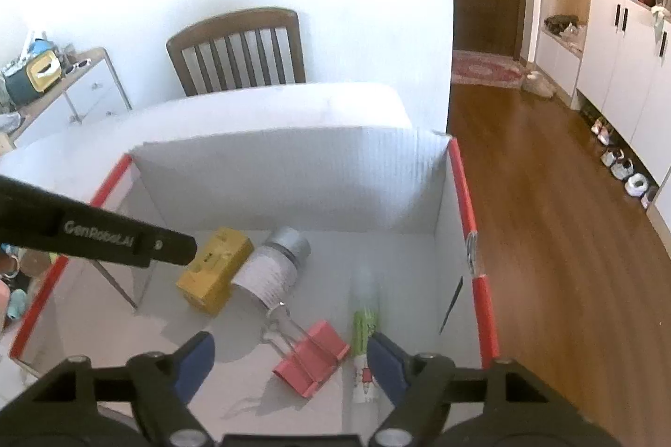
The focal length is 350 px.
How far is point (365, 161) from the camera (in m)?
0.26
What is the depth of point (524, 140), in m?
1.50
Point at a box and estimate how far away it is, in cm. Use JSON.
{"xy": [379, 199], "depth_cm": 28.2}
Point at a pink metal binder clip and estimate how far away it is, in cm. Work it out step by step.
Position in the image: (314, 357)
Opposite edges: (274, 373), (317, 322)
Apparent size = √((317 − 274)² + (373 − 322)²) = 67 px
Actual size ≈ 4.6 cm
Distance = focal length × actual size ÷ apparent size = 350 × 4.6 ÷ 67 = 24.0 cm
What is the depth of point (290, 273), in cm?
26.9
